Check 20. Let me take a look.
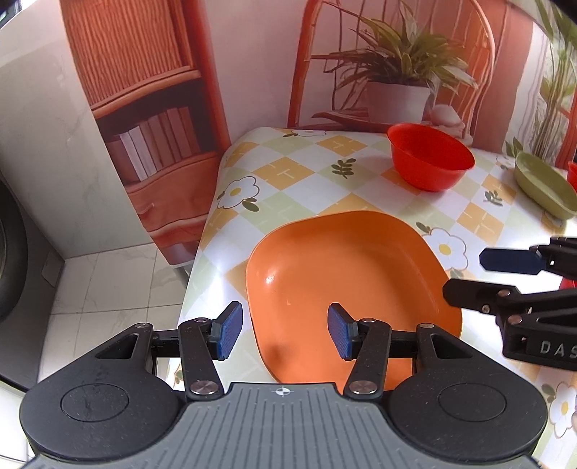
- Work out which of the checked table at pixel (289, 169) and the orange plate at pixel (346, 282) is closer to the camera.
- The orange plate.
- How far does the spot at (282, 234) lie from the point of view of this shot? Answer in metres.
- Approx. 0.219 metres.
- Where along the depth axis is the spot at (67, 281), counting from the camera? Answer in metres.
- Approx. 0.870 metres.
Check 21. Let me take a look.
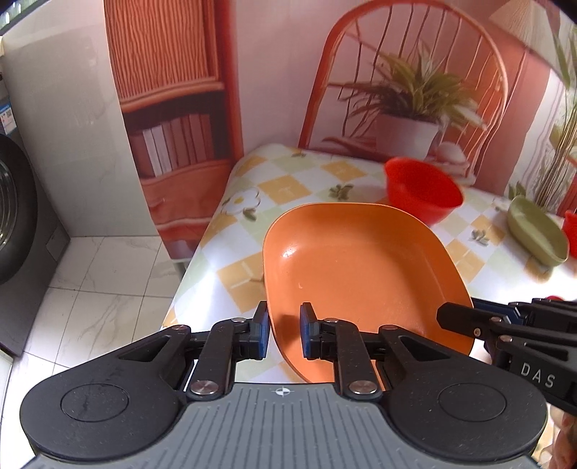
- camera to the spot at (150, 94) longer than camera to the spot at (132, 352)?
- Yes.
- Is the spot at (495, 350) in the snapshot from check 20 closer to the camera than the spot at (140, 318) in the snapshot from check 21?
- Yes.
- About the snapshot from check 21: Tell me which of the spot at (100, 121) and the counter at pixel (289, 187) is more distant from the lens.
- The spot at (100, 121).
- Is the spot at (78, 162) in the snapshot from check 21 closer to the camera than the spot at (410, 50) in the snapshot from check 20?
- No.
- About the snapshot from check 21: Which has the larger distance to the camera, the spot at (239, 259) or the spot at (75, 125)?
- The spot at (75, 125).
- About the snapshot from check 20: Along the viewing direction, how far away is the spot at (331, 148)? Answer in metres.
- Approx. 0.363 metres.
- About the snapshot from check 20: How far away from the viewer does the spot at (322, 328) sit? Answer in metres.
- Approx. 0.191 metres.
